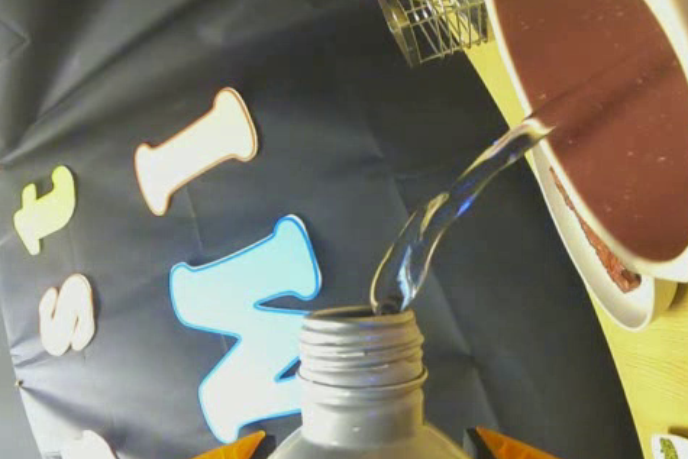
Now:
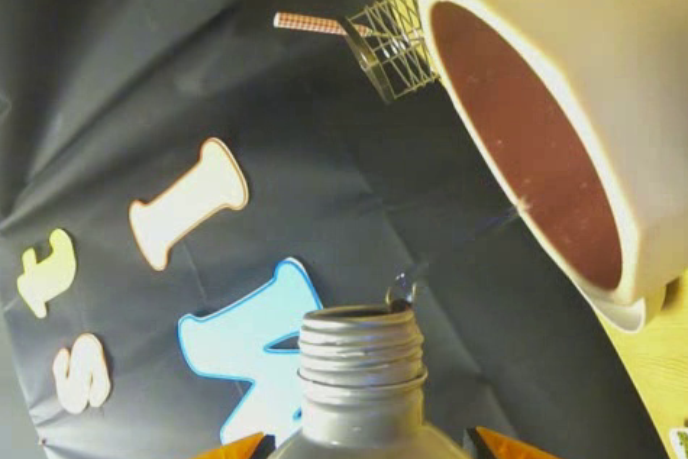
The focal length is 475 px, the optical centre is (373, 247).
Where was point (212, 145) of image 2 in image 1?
[226, 94]
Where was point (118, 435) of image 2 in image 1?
[96, 381]
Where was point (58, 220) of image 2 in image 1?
[62, 158]
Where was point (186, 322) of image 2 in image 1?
[178, 270]
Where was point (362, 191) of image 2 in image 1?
[374, 156]
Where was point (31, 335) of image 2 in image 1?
[21, 272]
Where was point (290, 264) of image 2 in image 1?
[291, 221]
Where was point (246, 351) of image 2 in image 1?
[237, 305]
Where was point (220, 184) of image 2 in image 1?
[230, 134]
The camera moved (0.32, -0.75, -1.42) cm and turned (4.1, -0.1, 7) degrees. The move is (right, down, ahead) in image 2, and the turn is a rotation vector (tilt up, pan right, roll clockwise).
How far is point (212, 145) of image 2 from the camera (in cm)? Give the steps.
In image 1: (226, 94)
Lens distortion: too large to triangulate
Depth ≈ 86.6 cm
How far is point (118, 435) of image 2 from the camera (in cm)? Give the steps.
In image 1: (96, 381)
Lens distortion: too large to triangulate
Depth ≈ 82.1 cm
